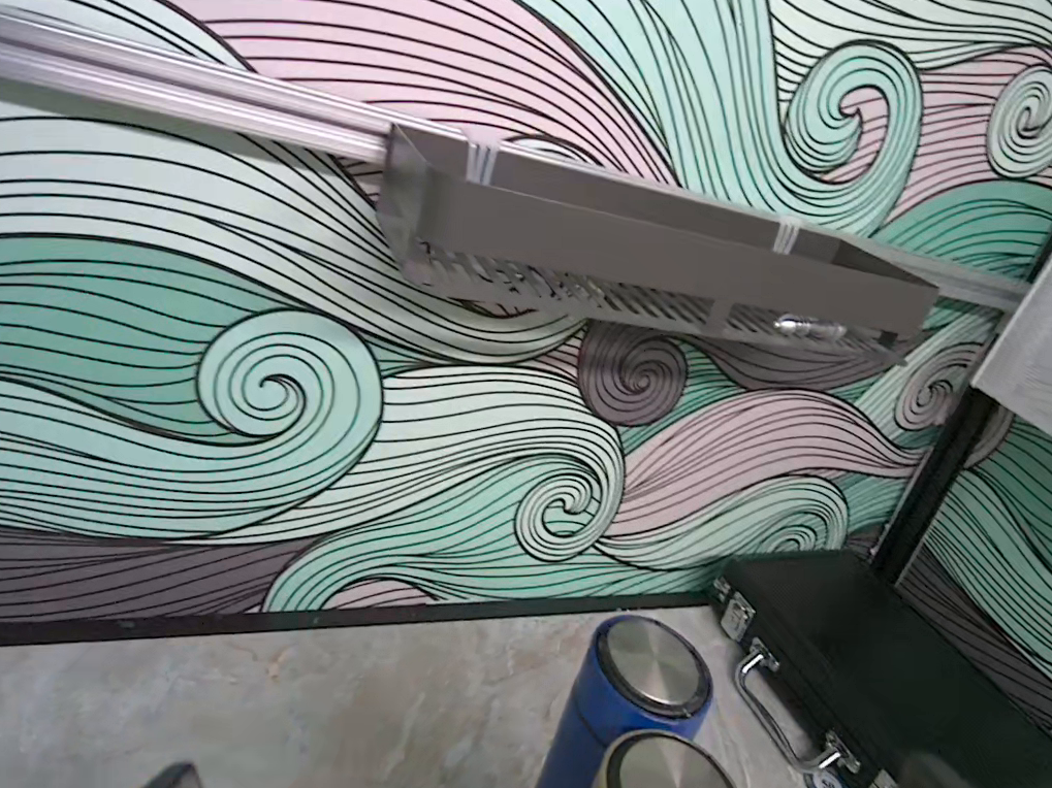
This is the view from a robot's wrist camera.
Of the steel lid at (656, 667) and the black case at (875, 676), the more remote from the camera is the black case.
Width-wise, the steel lid at (656, 667) comes in at 2 inches.
